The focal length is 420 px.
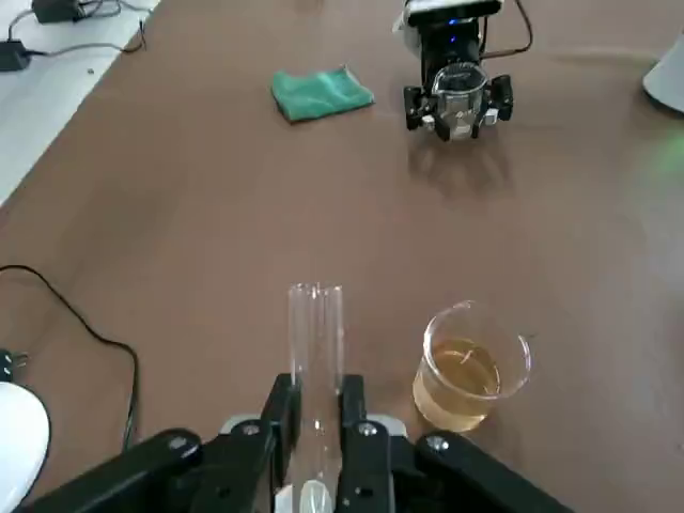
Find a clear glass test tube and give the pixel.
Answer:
(316, 354)

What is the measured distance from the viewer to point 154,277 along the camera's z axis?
0.460 m

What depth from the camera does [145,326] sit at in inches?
16.63

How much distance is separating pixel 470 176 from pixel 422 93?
13.3 centimetres

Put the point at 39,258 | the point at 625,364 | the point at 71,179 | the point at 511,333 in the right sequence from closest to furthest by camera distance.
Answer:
the point at 511,333 < the point at 625,364 < the point at 39,258 < the point at 71,179

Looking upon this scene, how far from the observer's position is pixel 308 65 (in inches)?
29.08

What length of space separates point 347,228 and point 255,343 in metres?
0.180

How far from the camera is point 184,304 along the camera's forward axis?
440mm

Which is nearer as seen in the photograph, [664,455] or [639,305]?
[664,455]

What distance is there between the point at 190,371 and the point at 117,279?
0.491 ft

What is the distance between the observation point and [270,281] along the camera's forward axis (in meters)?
0.458

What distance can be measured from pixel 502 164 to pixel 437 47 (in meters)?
0.181

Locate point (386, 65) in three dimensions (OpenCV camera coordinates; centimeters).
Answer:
(7.6, -35.3, 74.1)

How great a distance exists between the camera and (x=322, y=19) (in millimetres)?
851

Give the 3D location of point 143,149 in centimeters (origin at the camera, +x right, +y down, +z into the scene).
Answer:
(-28.9, -16.4, 59.5)

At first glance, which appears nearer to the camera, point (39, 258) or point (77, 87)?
point (39, 258)

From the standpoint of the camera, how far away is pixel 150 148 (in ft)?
1.954

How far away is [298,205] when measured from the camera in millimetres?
529
